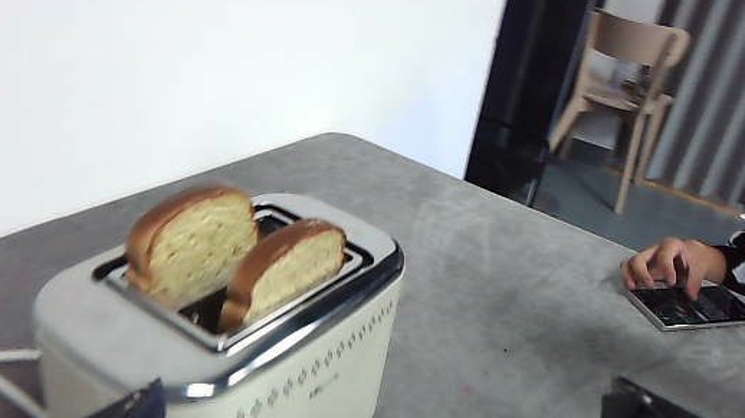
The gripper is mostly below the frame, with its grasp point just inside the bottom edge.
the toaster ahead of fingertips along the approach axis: 23.1 cm
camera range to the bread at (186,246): 43.9 cm
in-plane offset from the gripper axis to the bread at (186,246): Left: 13.5 cm; down: 6.8 cm
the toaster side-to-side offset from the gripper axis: Left: 7.4 cm
